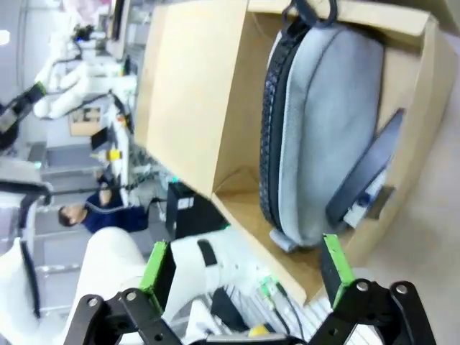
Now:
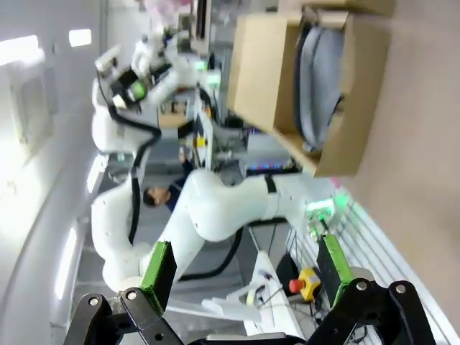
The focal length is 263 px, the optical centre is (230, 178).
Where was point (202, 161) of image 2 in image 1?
[117, 175]
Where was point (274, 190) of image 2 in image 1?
[213, 262]
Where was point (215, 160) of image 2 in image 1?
[132, 174]
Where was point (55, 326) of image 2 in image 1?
out of view
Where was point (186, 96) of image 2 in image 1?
[99, 102]
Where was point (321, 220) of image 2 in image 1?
[276, 283]
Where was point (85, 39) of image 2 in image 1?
[0, 40]
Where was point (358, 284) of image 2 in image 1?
on the gripper
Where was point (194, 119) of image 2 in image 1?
[108, 127]
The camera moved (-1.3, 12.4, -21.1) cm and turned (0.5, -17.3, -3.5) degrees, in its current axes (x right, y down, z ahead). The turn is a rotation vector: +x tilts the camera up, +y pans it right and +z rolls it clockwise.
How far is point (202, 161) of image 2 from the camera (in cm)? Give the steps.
Match in image 1: (117, 175)
Lens distortion: too large to triangulate
Estimated depth ≈ 238.9 cm
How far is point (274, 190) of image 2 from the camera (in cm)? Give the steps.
Match in image 1: (213, 262)
Lens distortion: small
Corrected for the turn = (213, 262) rotated by (-0.5, 17.3, 3.5) degrees = (288, 268)
Disparity in y = 268 - 190 = 78 px
Pixels from centre = 268 - 178 = 90 px
Depth = (focal length * move down - pixels from centre * move ahead) / disparity = (263 * 12.4 - 90 * (-21.1)) / 78 = (3261.2 - (-1899)) / 78 = 5160.2 / 78 = 66.2 cm
